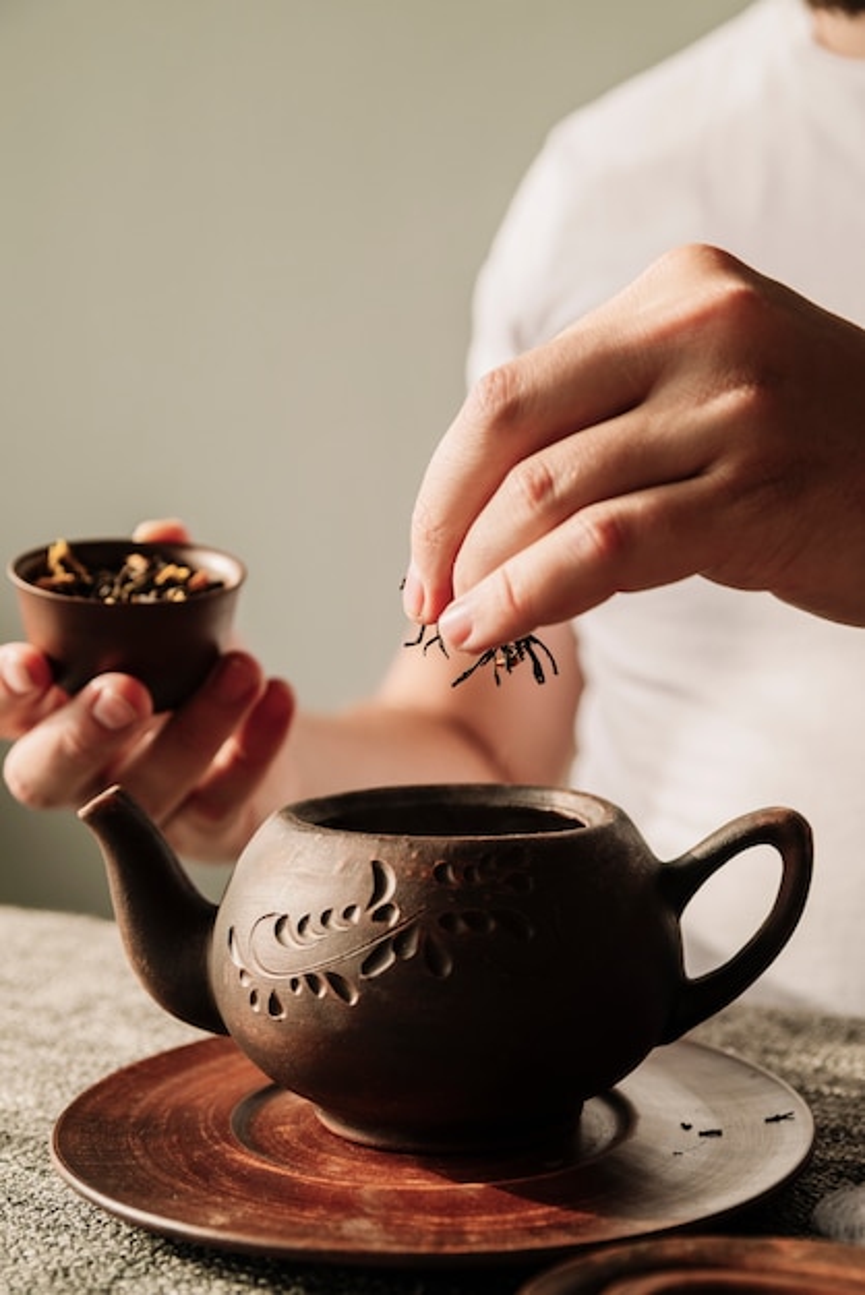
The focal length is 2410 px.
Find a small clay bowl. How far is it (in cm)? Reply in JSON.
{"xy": [131, 625], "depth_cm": 73.6}
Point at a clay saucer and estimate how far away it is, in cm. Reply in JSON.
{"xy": [421, 1207], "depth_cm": 51.2}
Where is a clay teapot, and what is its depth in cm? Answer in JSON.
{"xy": [441, 948], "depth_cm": 52.0}
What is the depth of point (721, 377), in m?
0.556
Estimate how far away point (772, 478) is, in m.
0.570
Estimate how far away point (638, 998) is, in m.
0.537
